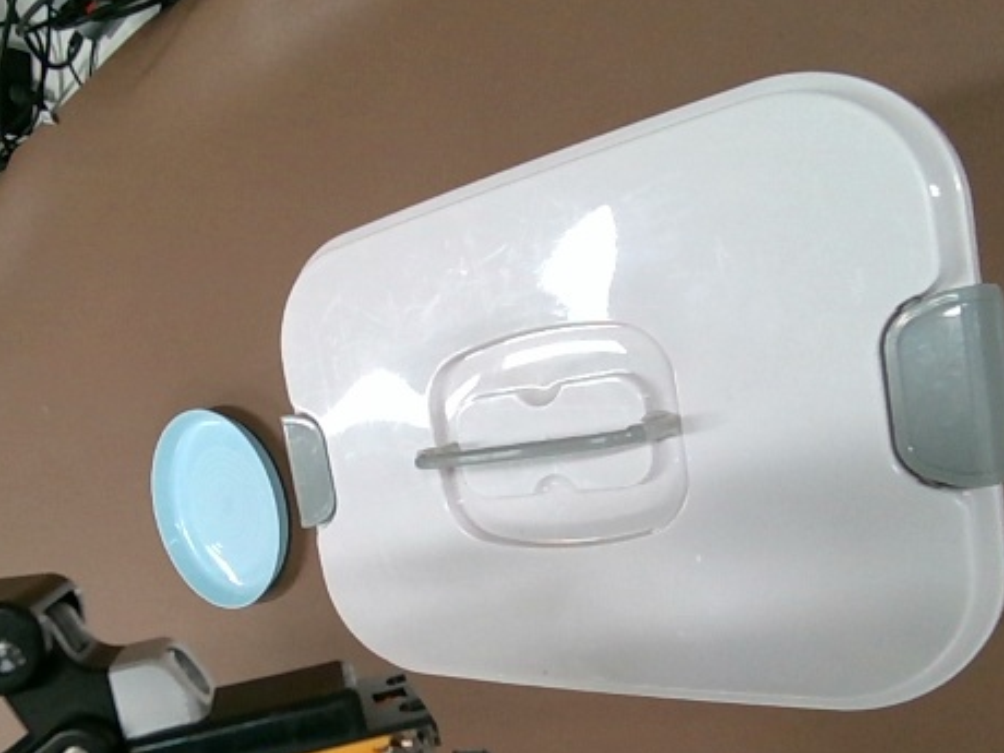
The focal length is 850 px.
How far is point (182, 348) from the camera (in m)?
0.788
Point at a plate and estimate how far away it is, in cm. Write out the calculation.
Position in the image: (214, 483)
Edge pixels: (188, 411), (252, 604)
Apparent span = √((252 - 188)² + (604 - 411)²) = 203 px
Physical span ≈ 18.4 cm
Distance = focal length × physical span / apparent span = 850 × 18.4 / 203 = 77.0 cm
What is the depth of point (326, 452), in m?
0.465
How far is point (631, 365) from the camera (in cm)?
35.0
